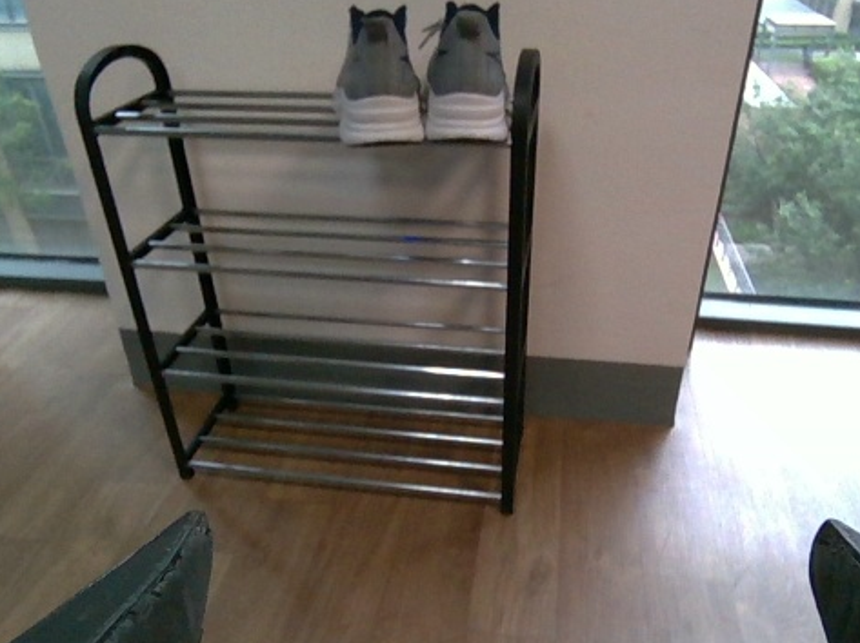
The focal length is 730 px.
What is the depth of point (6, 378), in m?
1.188
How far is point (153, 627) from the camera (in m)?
0.082
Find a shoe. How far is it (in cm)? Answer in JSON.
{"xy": [377, 86], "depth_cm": 68.4}
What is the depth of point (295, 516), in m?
0.921
